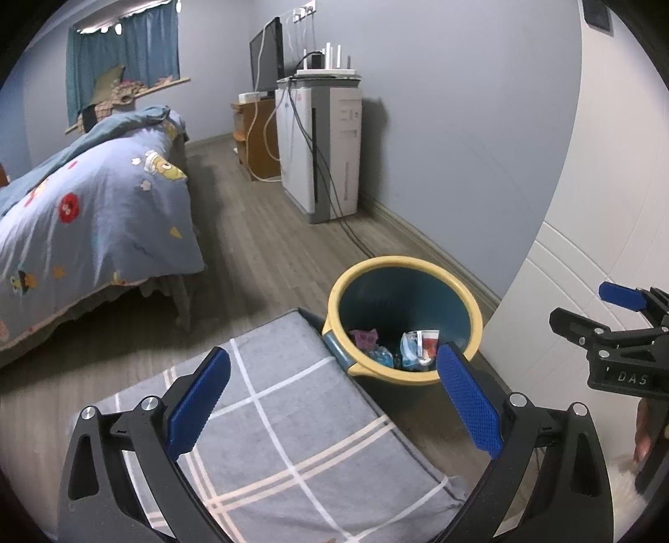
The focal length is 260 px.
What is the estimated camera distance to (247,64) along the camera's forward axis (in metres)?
2.08

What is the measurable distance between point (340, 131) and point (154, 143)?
0.66 m

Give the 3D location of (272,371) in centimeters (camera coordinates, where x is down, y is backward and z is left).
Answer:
(14.0, -35.3, 9.1)

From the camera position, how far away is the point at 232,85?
2.18m

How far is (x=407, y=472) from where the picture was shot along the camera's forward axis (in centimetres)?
23.9

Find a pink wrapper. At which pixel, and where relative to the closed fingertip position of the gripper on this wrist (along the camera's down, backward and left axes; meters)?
[365,338], offset (0.100, -0.404, -0.065)

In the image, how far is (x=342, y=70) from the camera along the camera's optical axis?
68.4cm

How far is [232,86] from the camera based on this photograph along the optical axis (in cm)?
219.9

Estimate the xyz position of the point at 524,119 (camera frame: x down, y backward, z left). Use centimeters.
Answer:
(-36.4, -39.0, -44.3)

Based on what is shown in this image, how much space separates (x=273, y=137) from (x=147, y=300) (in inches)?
43.82

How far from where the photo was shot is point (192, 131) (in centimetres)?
232.5

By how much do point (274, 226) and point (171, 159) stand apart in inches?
22.99

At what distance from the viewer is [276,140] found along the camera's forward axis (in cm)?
134.0

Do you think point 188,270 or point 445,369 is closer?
point 445,369

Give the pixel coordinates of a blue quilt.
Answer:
(92, 209)

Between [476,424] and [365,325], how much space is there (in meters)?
0.49

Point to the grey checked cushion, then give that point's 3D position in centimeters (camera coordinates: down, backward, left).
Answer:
(276, 426), at (20.0, -29.3, 7.7)

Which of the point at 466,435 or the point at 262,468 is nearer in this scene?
the point at 262,468

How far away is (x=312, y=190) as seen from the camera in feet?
3.21

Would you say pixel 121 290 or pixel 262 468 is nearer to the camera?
pixel 262 468
